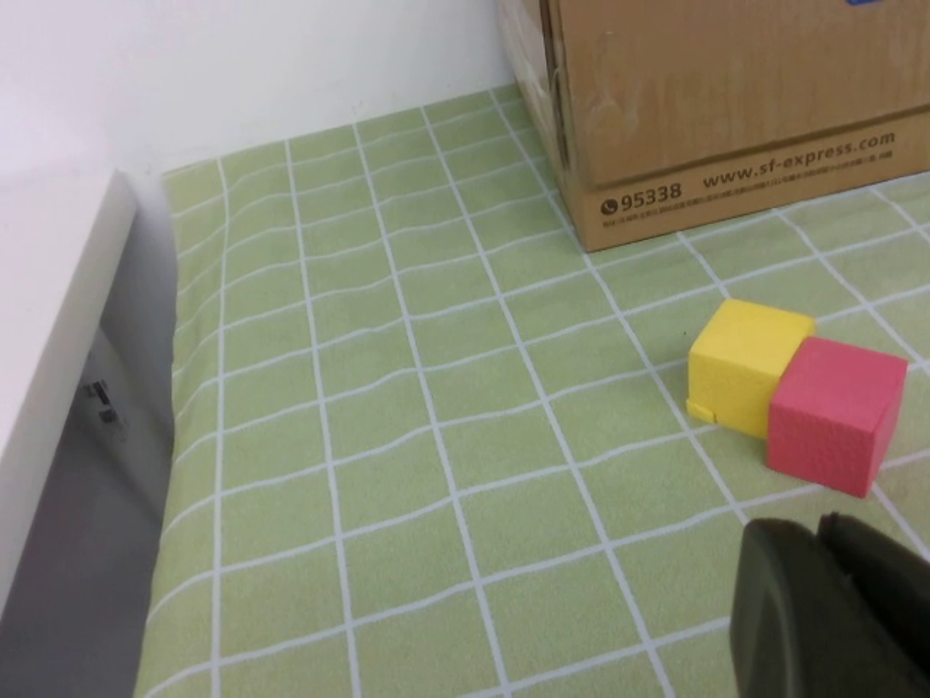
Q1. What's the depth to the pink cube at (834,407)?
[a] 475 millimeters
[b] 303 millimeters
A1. b

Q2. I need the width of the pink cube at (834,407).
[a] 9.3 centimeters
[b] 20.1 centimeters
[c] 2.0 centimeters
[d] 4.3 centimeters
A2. d

